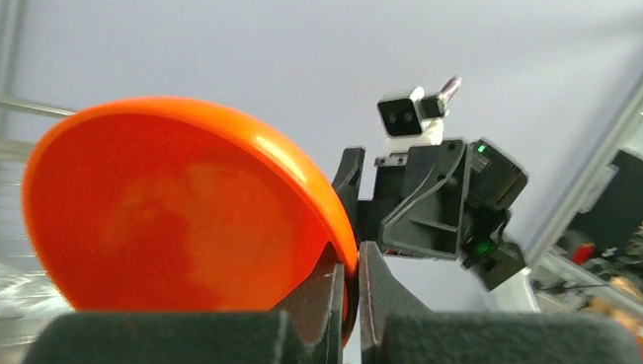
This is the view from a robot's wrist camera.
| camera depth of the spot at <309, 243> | 16 cm |
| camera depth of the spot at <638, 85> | 70 cm |
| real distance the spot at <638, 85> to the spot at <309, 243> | 81 cm |
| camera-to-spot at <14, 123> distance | 83 cm |
